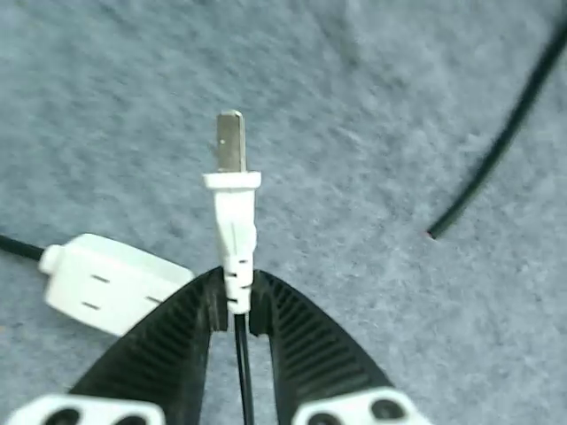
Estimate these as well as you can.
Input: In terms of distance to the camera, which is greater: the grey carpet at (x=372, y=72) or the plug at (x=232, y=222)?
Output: the grey carpet
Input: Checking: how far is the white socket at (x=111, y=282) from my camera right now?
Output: 6.3 in
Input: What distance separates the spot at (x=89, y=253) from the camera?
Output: 6.3 in
